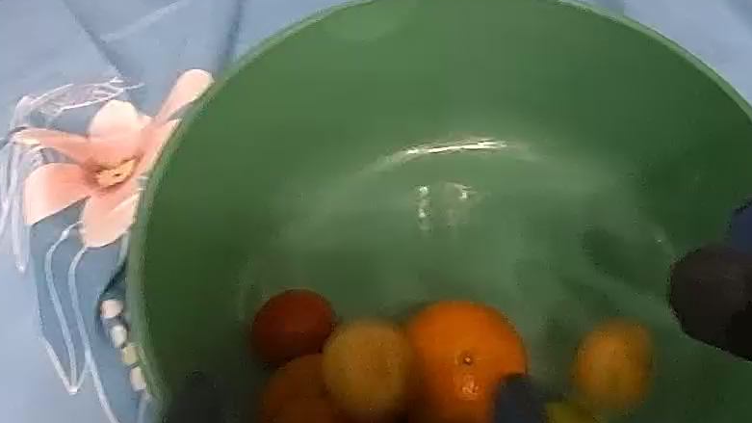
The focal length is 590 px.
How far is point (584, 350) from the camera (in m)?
0.18
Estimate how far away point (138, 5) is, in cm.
34.3
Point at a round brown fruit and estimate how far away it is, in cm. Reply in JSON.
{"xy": [295, 322], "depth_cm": 19.8}
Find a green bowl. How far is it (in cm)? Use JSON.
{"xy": [519, 152], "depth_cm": 24.7}
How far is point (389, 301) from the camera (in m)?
0.22
